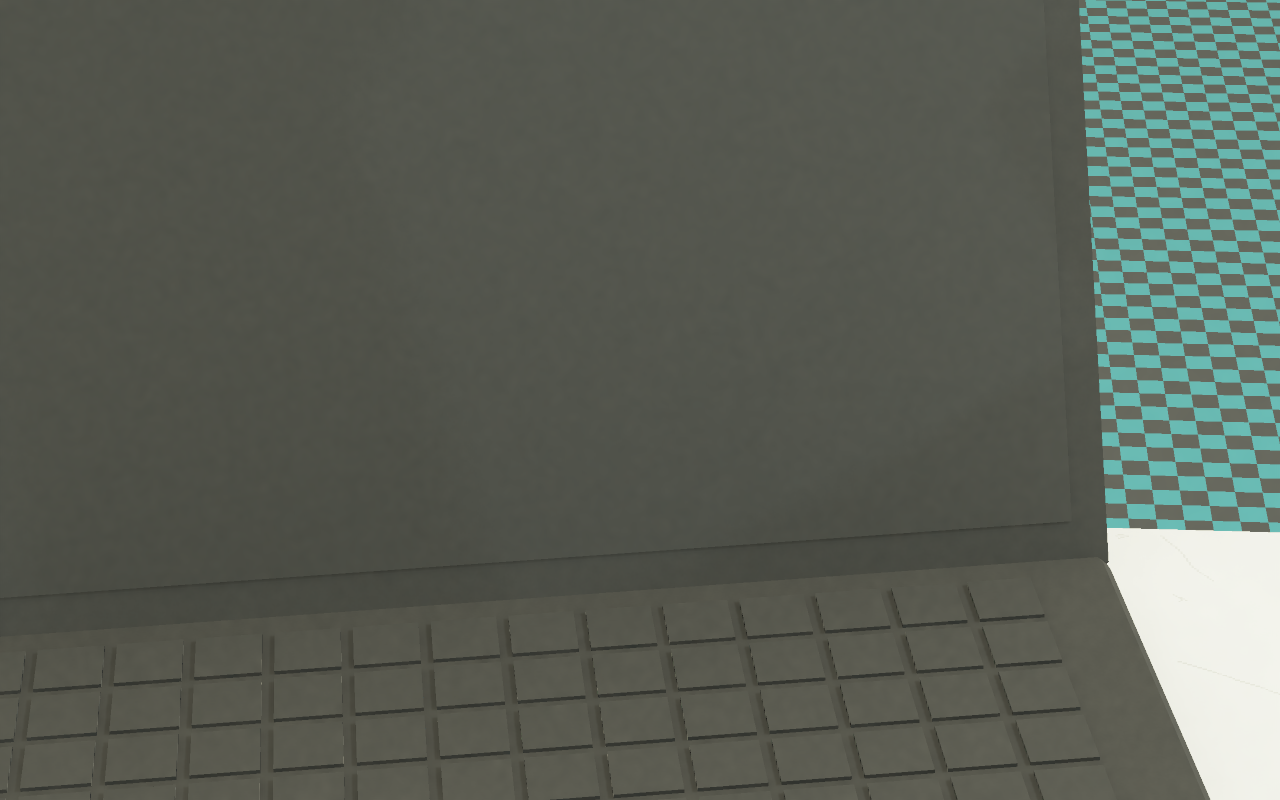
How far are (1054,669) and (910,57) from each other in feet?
0.509

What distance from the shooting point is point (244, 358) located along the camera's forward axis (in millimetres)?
712

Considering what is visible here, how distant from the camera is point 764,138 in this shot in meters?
0.719

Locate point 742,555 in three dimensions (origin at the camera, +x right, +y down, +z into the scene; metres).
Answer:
(0.026, 0.039, 0.725)

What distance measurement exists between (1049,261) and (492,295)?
139mm

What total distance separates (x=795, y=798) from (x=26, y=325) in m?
0.220

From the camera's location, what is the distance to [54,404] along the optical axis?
2.324ft

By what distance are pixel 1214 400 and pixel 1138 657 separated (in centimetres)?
171.4

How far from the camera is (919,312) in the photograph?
2.378 feet

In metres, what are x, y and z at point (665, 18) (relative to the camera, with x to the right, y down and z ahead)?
(0.006, -0.094, 0.715)

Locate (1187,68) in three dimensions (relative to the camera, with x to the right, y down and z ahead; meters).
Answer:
(0.552, -0.334, 2.935)

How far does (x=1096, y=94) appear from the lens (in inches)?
113.59

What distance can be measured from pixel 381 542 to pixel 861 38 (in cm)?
17.2

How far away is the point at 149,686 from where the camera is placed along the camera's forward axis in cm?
69.2

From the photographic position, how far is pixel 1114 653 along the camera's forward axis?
27.42 inches

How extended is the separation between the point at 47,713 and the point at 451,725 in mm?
95

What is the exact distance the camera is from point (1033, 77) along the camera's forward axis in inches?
28.50

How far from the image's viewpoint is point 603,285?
71.8cm
